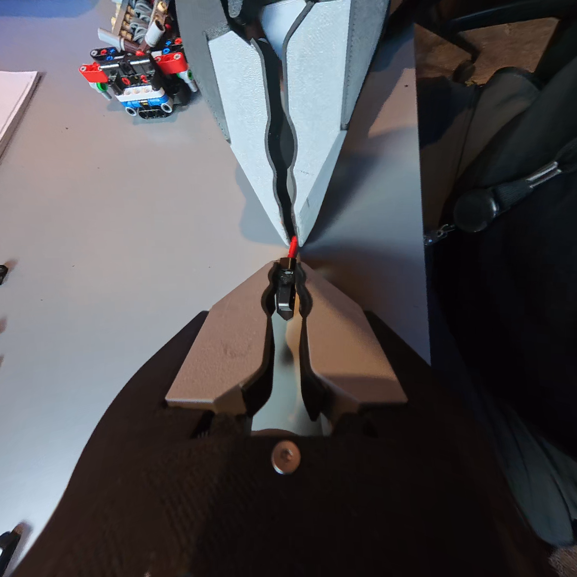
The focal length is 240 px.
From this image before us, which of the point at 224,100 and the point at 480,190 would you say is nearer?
the point at 224,100

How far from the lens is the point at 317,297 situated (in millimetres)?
103

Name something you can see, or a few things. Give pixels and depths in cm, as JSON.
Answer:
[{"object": "part-built lego model", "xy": [140, 81], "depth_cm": 18.0}, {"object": "desk", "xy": [125, 218], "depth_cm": 18.4}, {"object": "small black connector", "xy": [285, 293], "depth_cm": 13.7}, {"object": "red axle", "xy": [292, 246], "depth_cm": 15.1}]

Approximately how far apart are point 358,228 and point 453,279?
0.356 feet

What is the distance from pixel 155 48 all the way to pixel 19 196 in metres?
0.165

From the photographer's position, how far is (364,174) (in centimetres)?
16.4

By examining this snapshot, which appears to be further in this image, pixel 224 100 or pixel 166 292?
pixel 166 292

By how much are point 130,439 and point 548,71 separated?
49.8 cm

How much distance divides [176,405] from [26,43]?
422 millimetres

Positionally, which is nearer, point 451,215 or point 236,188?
point 236,188

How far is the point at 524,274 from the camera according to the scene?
148mm

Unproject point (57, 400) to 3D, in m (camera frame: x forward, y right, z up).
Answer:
(0.157, -0.150, -0.072)

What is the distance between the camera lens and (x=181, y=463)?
0.160 feet

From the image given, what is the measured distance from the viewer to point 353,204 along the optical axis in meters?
0.160

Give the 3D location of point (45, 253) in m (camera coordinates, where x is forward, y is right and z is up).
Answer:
(0.186, -0.187, 0.027)

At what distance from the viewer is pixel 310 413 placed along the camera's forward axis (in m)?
0.129

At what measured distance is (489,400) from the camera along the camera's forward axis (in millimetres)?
210

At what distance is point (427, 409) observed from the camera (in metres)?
0.062
